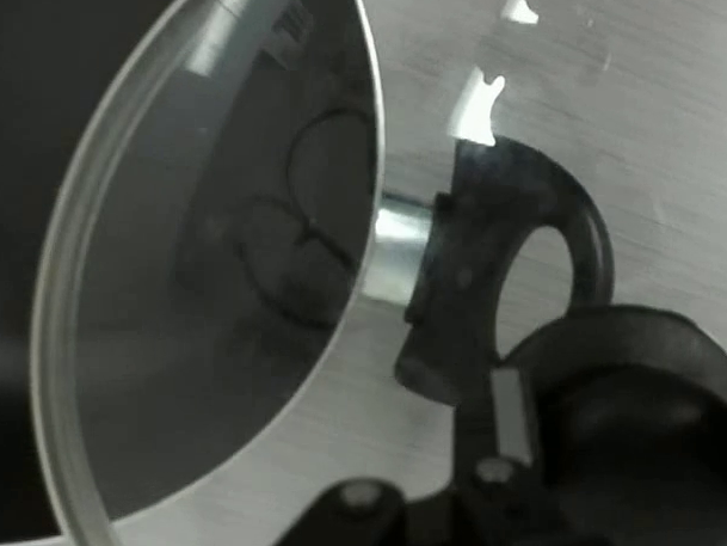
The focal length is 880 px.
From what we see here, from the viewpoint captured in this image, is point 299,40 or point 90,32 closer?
point 299,40

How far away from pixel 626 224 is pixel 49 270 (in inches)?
9.28

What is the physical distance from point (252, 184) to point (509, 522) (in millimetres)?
117

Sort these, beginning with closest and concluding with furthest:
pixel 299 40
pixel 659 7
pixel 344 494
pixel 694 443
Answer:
pixel 344 494 < pixel 694 443 < pixel 299 40 < pixel 659 7

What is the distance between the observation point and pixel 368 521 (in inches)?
4.38

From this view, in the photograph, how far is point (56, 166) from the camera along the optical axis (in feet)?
1.172

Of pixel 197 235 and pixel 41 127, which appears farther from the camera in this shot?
pixel 41 127

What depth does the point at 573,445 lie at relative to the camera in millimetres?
152

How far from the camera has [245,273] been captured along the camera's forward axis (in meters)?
0.209

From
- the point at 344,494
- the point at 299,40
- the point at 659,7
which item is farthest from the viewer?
the point at 659,7

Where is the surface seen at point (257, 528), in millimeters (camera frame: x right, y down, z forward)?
(-47, 114, 393)

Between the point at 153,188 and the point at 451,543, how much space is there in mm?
119

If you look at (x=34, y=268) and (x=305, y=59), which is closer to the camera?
(x=305, y=59)

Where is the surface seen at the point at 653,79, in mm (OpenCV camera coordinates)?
(116, -78, 345)

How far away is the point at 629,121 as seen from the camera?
1.144ft

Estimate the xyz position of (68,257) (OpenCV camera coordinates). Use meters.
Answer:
(-0.064, -0.003, 0.205)

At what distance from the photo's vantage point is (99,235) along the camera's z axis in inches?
8.07

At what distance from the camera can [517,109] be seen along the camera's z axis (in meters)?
0.348

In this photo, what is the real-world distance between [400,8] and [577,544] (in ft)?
0.911

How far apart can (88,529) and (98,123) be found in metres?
0.093

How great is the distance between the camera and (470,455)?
136 mm

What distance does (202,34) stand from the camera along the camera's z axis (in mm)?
199
